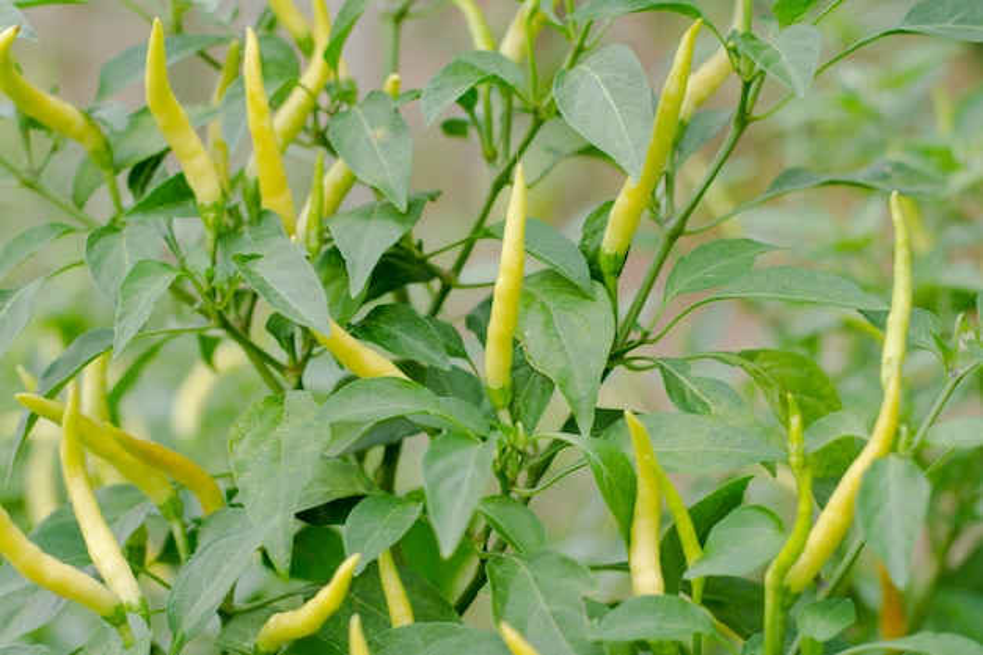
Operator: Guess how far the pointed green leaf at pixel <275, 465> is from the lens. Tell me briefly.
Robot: The camera is 0.515 m from the pointed green leaf at pixel <275, 465>.
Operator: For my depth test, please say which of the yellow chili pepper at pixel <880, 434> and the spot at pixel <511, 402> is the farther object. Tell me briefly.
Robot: the spot at pixel <511, 402>
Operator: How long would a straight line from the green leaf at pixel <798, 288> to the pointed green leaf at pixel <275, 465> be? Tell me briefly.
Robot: roughly 0.154 m
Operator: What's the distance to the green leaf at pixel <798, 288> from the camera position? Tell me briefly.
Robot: 0.528 m or so.
